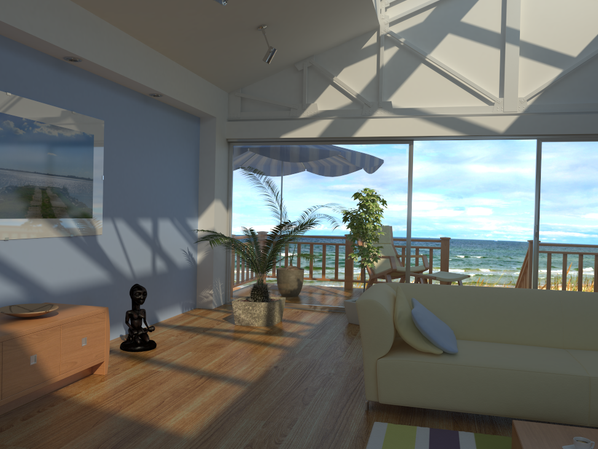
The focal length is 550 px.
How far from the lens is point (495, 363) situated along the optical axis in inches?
115

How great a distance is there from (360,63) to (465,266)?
732 cm

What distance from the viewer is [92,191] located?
4.35 metres

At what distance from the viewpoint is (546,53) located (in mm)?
5732

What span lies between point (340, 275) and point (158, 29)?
3.29 m

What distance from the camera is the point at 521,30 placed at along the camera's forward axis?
5792mm

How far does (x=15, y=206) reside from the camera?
3.55m

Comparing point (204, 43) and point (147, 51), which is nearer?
point (147, 51)

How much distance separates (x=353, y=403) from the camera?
3.25 metres

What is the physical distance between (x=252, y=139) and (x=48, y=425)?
168 inches

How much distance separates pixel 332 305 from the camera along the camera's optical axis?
6.36 meters

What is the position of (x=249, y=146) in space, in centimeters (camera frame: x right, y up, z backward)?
(-59, 94, -658)

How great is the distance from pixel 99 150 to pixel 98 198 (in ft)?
1.28

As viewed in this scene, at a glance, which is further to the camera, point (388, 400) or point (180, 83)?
point (180, 83)

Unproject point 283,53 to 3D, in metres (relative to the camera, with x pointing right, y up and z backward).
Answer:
(-0.17, 1.87, -5.95)

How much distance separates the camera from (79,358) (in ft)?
11.2

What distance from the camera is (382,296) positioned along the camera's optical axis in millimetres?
3287

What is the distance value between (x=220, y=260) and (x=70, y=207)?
2555 millimetres

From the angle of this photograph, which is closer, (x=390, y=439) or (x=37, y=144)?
(x=390, y=439)

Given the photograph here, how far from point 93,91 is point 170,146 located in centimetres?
134

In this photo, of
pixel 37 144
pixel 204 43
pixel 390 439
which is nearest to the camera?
pixel 390 439

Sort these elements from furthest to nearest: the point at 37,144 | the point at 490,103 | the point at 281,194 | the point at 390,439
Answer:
1. the point at 281,194
2. the point at 490,103
3. the point at 37,144
4. the point at 390,439

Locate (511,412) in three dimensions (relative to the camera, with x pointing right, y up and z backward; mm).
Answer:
(1115, -987, -2873)
